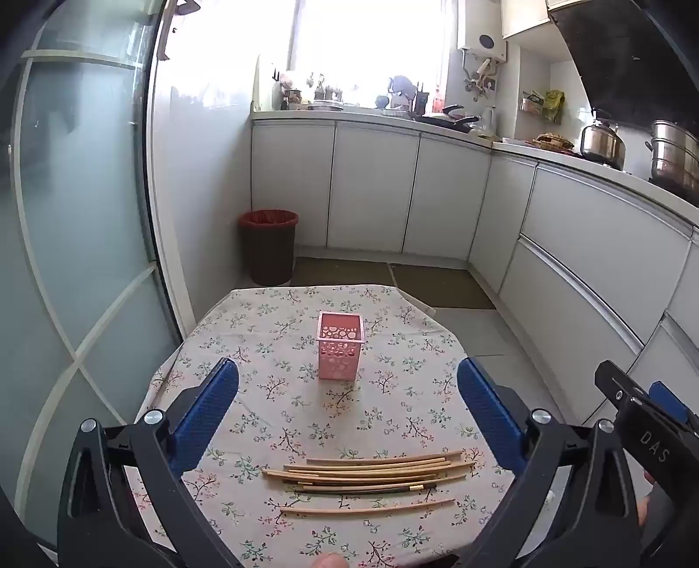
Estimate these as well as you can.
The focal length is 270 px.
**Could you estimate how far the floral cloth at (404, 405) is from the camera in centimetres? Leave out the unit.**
43.0

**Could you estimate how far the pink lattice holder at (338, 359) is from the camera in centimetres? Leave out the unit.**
43.9

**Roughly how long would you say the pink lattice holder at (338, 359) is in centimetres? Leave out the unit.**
12.0

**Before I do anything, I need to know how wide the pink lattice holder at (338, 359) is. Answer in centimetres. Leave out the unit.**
6.8

